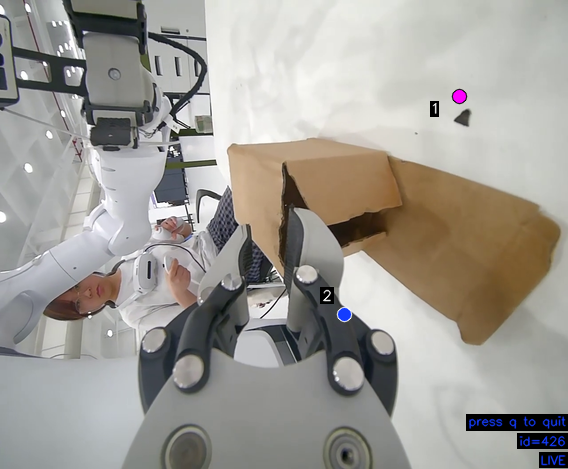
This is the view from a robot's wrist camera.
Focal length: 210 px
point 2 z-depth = 7.0 cm
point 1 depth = 9.2 cm
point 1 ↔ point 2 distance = 11.2 cm
